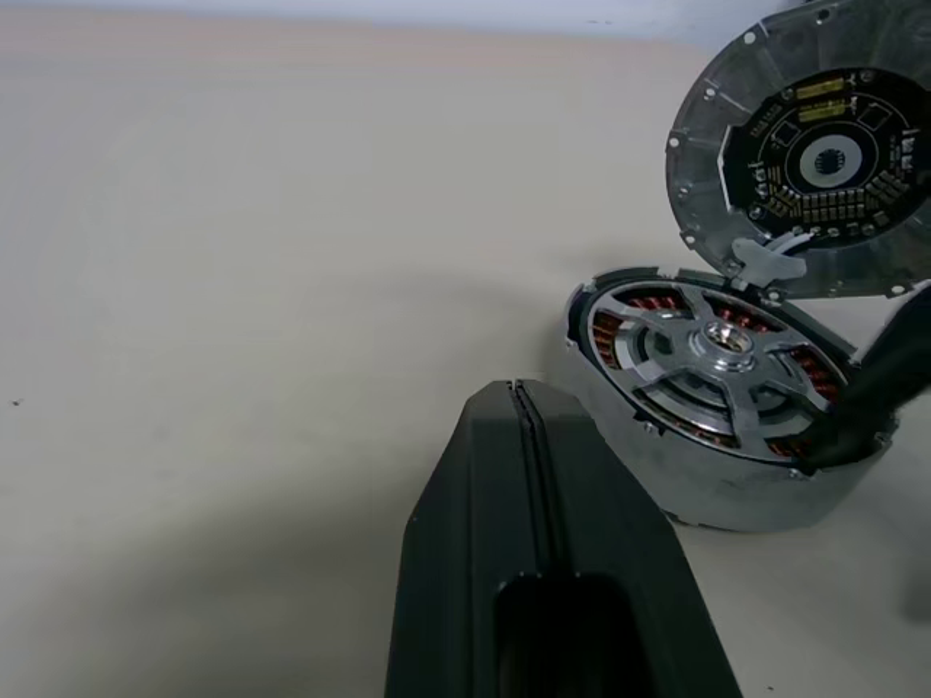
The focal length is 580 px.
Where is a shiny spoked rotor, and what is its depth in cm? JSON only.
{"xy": [716, 370], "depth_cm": 16.4}
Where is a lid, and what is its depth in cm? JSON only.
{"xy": [800, 144], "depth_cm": 16.7}
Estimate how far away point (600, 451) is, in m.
0.07
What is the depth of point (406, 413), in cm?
16.4
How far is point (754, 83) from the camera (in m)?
0.16
